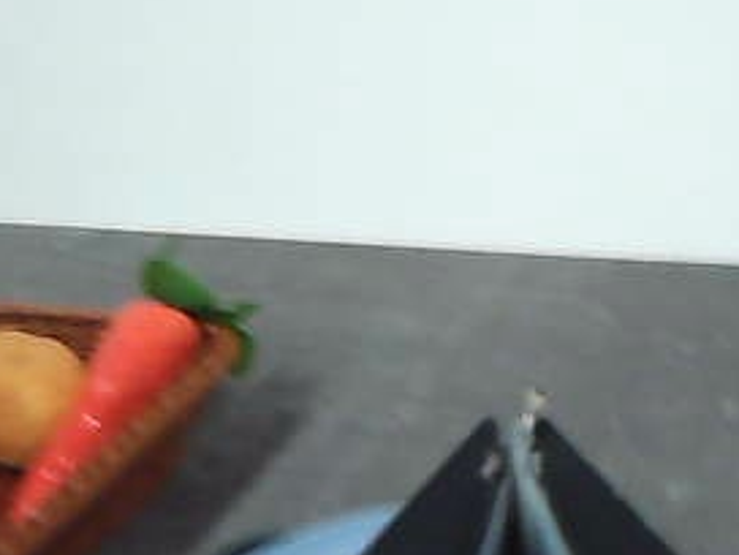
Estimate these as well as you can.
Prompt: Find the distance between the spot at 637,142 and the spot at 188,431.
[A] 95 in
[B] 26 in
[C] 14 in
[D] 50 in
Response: C

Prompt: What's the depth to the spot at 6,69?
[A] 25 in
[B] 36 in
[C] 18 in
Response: B

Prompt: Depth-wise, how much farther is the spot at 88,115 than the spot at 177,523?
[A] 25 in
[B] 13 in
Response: B

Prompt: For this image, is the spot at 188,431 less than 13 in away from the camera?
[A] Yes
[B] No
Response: B

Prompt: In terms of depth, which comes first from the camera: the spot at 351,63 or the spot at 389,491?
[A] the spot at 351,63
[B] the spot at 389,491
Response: B

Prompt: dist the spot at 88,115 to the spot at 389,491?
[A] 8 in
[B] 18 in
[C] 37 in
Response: B

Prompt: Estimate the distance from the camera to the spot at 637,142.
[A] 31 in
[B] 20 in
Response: A

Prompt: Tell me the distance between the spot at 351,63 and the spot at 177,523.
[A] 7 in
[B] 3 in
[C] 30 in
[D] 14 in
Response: D

